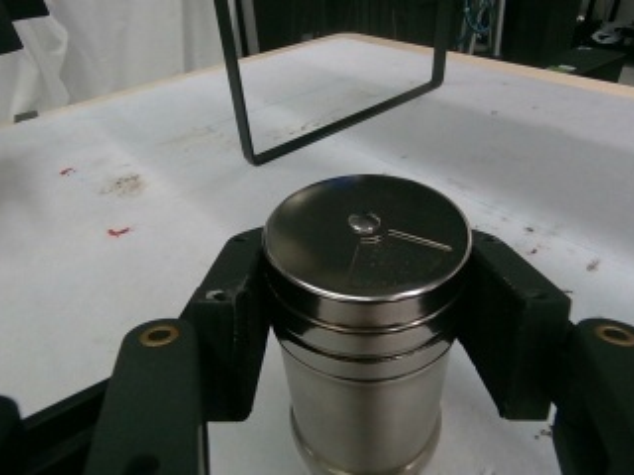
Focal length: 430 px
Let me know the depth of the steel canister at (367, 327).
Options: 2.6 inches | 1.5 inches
2.6 inches
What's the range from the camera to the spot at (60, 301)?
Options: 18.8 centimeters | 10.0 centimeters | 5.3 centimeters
18.8 centimeters
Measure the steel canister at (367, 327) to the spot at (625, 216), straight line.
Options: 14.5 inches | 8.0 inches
8.0 inches
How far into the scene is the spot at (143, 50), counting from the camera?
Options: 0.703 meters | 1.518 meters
1.518 meters
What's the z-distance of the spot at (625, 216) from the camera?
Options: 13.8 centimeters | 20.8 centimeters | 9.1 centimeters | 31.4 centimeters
20.8 centimeters
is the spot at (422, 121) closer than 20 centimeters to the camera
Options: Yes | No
No
